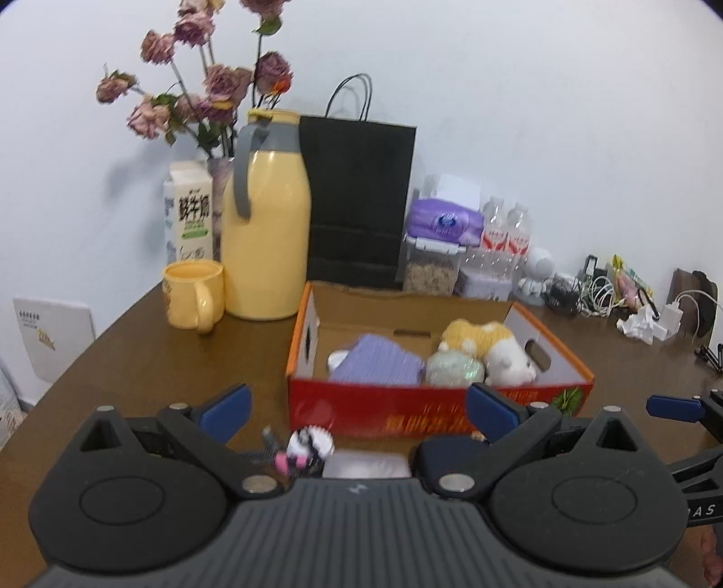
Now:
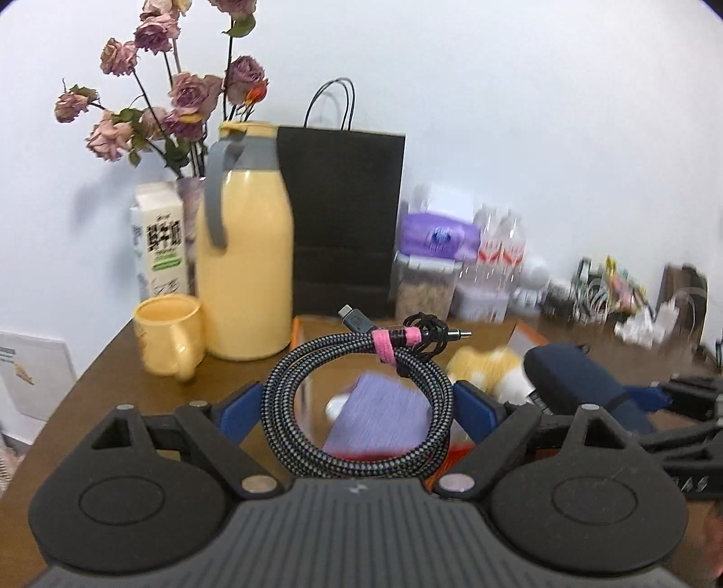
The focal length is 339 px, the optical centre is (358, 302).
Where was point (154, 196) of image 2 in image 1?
[187, 172]
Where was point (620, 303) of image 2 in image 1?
[624, 300]
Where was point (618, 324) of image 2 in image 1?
[621, 319]
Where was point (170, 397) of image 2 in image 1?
[189, 346]
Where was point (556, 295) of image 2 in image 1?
[560, 286]
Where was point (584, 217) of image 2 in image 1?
[592, 214]
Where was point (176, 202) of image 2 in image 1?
[207, 179]
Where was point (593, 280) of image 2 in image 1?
[598, 276]
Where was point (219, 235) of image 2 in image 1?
[244, 207]
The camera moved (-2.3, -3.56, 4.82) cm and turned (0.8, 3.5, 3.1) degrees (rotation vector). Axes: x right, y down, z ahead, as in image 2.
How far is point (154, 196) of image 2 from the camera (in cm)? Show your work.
In image 1: (187, 172)
Lens distortion: too large to triangulate
Depth by eye ~ 43.1 cm
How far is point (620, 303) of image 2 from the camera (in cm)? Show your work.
In image 1: (624, 300)
Lens distortion: too large to triangulate
Depth by eye ~ 70.1 cm
